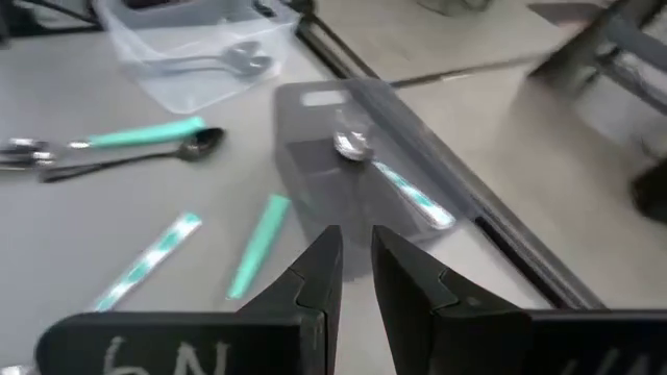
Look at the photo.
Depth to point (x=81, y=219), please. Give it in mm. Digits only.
293
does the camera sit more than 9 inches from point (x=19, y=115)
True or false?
True
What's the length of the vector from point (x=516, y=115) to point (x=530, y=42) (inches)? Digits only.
51.0
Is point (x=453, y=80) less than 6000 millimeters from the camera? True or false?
True
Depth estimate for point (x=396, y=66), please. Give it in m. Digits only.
2.269
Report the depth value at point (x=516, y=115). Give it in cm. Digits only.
223.4
